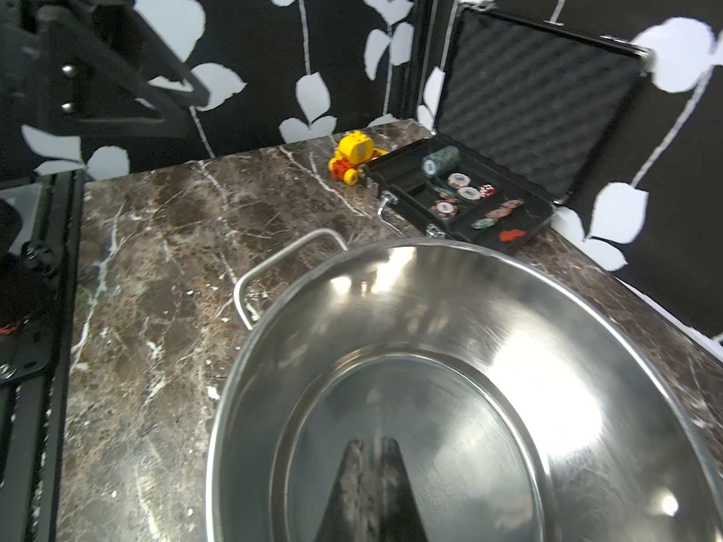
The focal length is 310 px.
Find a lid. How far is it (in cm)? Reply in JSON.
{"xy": [538, 85], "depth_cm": 48.1}
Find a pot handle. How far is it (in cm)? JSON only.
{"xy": [269, 262], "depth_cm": 45.0}
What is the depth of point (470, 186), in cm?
59.0
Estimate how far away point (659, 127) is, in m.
0.404
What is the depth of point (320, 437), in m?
0.313
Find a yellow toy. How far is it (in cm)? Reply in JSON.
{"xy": [355, 151], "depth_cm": 56.5}
